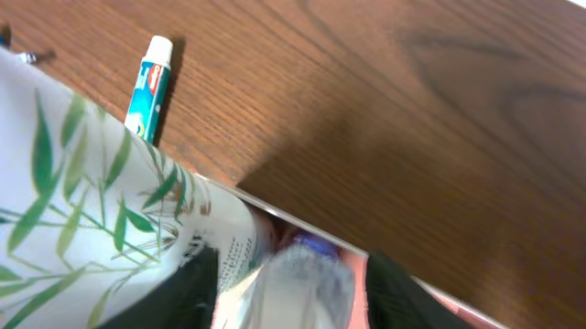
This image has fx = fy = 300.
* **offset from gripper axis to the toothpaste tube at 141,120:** left by 11.5 cm, then up by 0.7 cm
